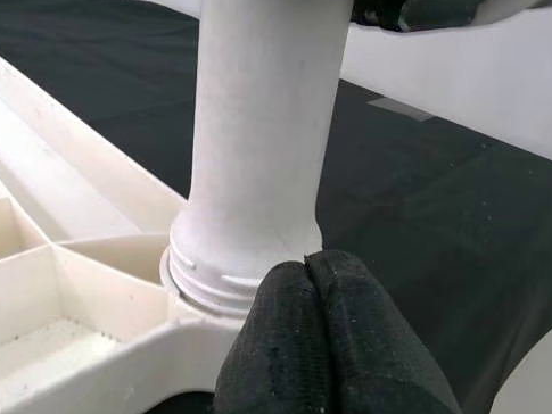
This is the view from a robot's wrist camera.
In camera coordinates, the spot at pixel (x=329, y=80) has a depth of 14.9 cm.
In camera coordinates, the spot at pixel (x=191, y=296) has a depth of 16.9 cm.
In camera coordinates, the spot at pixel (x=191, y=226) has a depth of 17.5 cm.
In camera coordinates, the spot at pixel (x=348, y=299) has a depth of 7.3 cm.
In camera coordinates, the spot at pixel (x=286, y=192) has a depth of 16.4 cm.
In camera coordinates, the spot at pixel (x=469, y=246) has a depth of 30.5 cm.
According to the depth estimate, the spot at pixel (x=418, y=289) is 26.0 cm from the camera.
